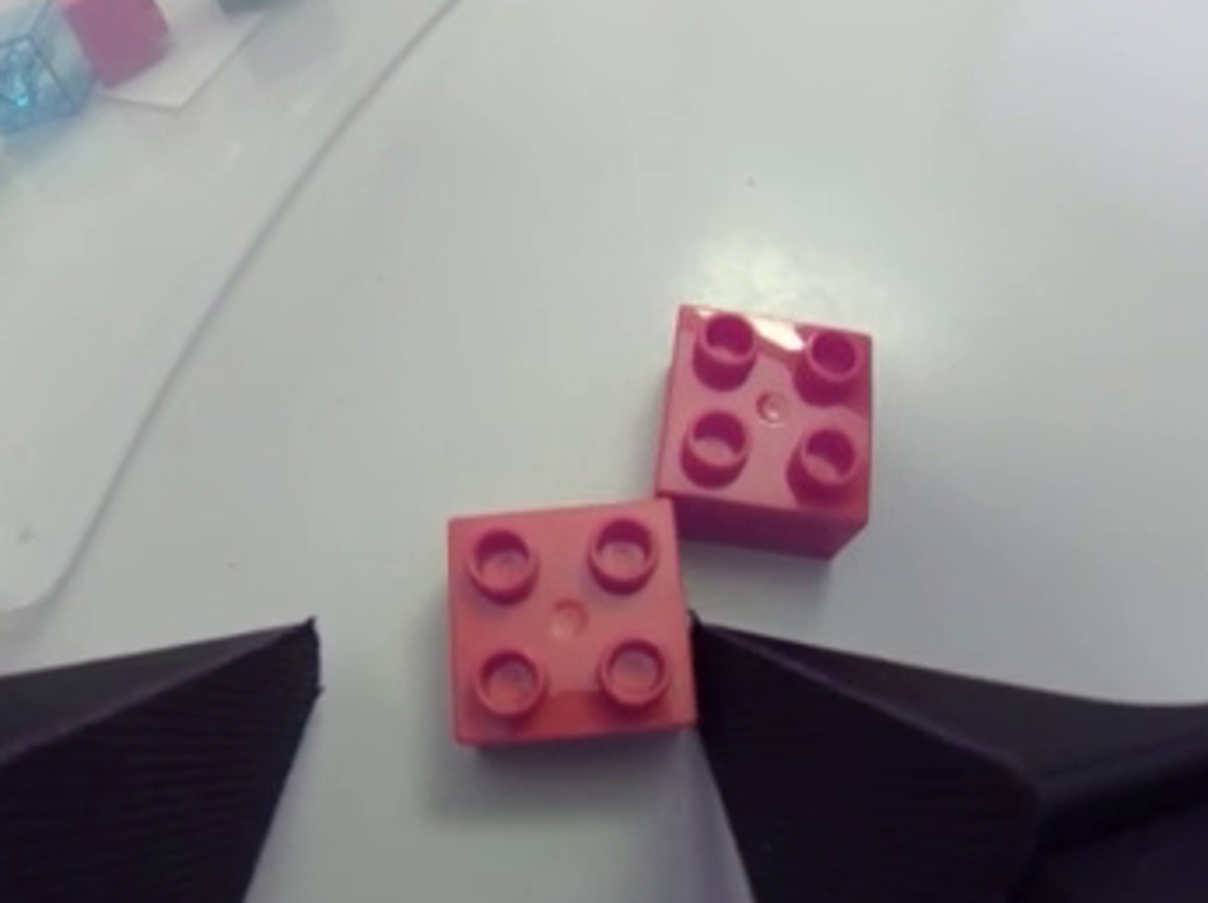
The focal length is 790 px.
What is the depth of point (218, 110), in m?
0.18
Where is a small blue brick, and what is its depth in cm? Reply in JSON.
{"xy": [22, 75], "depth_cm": 16.8}
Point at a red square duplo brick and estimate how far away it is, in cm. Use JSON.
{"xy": [568, 603], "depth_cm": 10.2}
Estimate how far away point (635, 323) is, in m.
0.14
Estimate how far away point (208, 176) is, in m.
0.17
